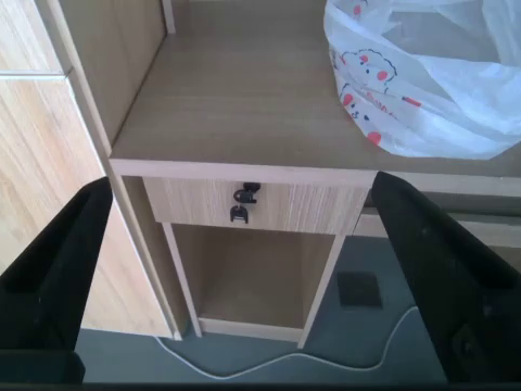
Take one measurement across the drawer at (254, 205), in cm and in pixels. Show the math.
True size ≈ 28.7 cm
Edge pixels: (150, 200), (359, 211)
Size in pixels = sqrt((359 - 150)^2 + (211 - 200)^2) = 209 px
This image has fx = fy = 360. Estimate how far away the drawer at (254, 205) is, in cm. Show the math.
Depth = focal length * true size / size in pixels = 360 * 28.7 / 209 = 49.4 cm
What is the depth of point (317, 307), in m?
0.74
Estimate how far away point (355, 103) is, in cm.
43.7
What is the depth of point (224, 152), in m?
0.43
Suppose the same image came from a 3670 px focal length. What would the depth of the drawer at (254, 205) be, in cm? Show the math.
Depth = focal length * true size / size in pixels = 3670 * 28.7 / 209 = 504.0 cm
